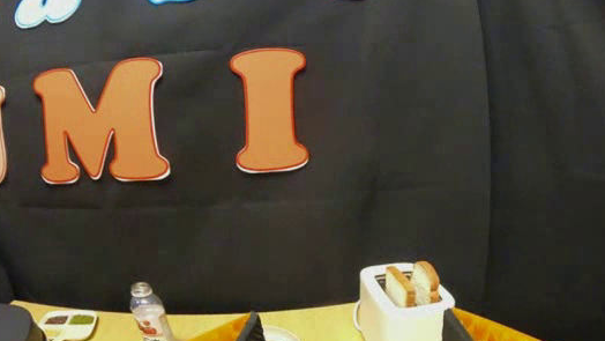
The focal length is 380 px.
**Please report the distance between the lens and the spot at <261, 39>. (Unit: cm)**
79.3 cm.

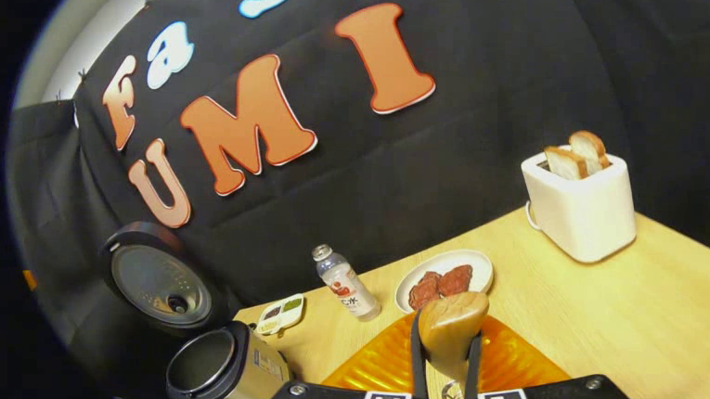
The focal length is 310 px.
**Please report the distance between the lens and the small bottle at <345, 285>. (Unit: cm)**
54.0 cm.

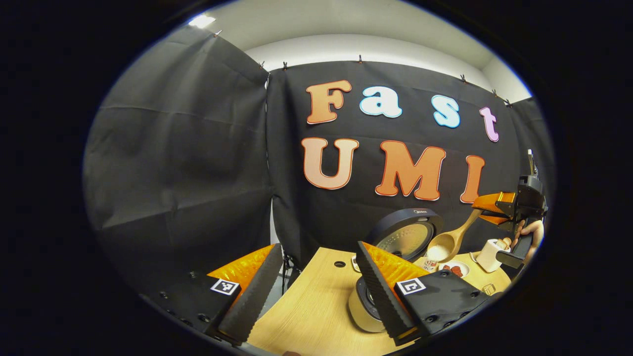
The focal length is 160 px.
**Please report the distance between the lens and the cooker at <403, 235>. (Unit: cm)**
33.0 cm.

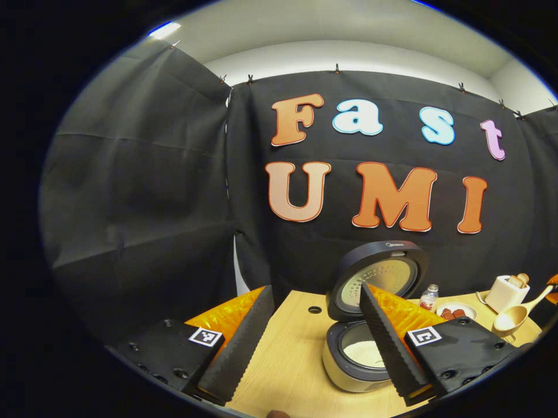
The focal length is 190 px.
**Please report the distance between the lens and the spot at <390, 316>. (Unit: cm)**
7.8 cm.

